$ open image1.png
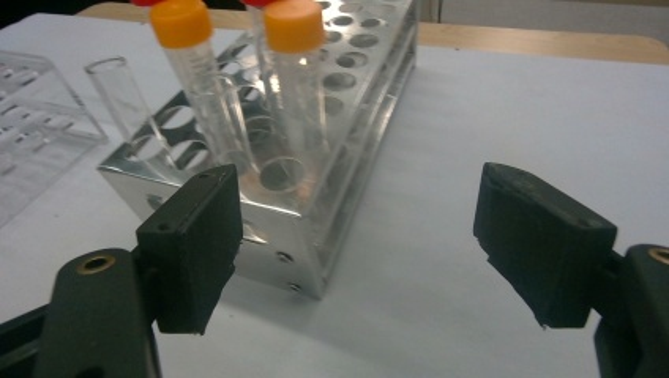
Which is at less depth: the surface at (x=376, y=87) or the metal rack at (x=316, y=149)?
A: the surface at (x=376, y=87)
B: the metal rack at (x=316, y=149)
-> B
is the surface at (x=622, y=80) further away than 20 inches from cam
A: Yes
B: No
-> B
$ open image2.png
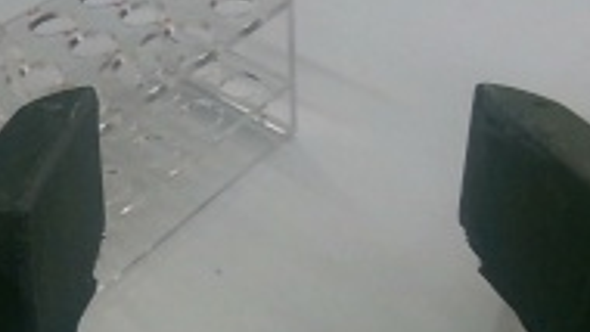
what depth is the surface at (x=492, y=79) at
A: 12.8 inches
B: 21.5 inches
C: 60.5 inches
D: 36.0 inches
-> A
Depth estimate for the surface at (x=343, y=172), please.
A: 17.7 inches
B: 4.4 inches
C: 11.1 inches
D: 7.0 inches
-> C
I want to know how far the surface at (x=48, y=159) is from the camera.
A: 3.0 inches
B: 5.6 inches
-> A
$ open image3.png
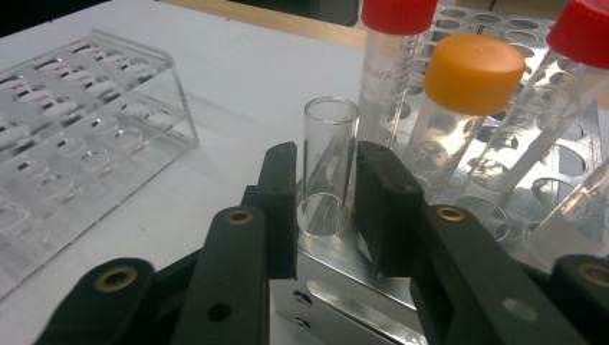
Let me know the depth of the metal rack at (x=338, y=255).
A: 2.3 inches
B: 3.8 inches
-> B
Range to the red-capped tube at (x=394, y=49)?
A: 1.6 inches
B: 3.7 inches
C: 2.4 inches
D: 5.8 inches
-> B
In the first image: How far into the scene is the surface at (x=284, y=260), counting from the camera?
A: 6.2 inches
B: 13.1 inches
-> A
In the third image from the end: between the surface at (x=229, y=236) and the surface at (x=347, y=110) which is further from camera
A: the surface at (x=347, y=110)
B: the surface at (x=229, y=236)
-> A
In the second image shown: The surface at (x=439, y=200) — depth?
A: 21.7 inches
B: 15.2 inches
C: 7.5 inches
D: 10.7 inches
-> D
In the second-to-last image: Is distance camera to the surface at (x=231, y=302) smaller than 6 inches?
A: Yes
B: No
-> B
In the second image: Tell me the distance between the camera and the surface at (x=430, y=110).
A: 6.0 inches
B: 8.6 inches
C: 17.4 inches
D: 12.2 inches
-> D
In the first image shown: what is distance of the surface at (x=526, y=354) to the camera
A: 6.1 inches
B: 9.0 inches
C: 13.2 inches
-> A
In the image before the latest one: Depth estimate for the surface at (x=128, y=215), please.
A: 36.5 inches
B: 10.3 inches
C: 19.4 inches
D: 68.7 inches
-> B
